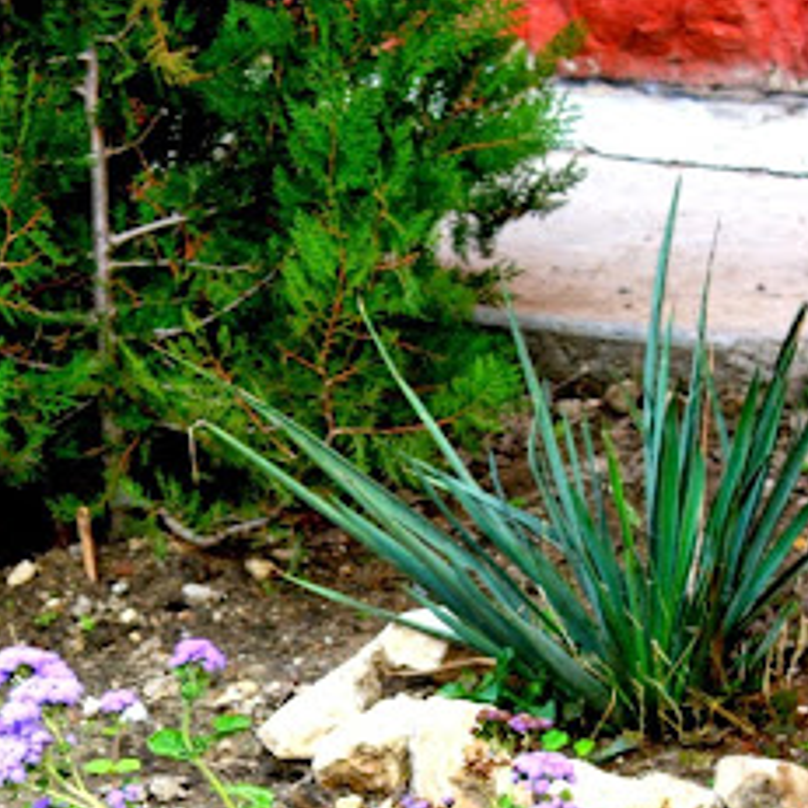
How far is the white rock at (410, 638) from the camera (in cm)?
463.3
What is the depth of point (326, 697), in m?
4.539
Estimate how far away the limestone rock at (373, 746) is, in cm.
435.5
